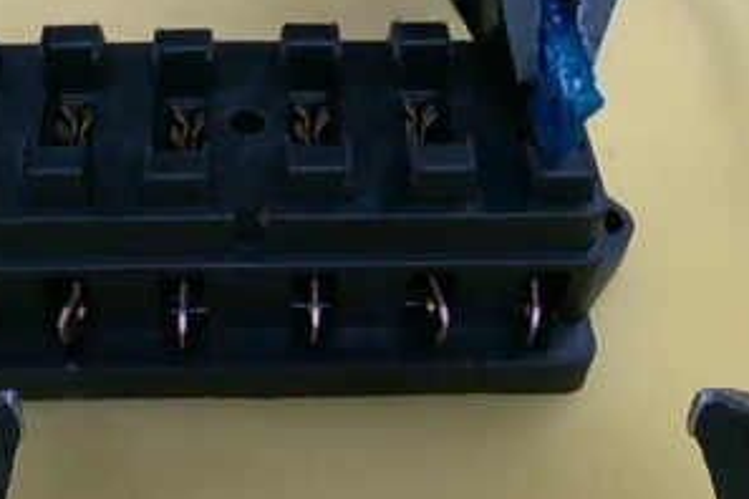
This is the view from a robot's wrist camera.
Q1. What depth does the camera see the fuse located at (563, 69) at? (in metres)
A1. It's about 0.121 metres away.

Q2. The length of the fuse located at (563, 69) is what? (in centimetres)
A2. 1.8 centimetres.

